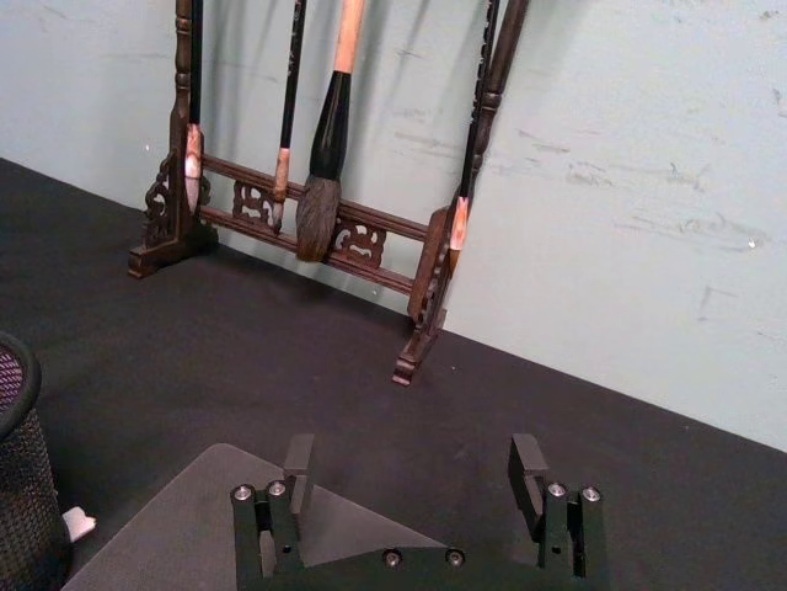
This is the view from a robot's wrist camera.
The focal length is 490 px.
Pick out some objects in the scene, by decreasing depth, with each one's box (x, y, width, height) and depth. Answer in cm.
- wooden brush stand: [129, 0, 400, 385], 43.9 cm
- calligraphy brush: [184, 0, 20, 213], 39.4 cm
- calligraphy brush: [272, 0, 35, 234], 37.6 cm
- calligraphy brush: [296, 0, 68, 261], 35.6 cm
- calligraphy brush: [449, 0, 50, 275], 33.4 cm
- dark gray mat: [0, 160, 787, 431], 31.2 cm
- dark gray mat: [64, 444, 376, 147], 22.3 cm
- white plastic piece: [63, 507, 33, 36], 21.9 cm

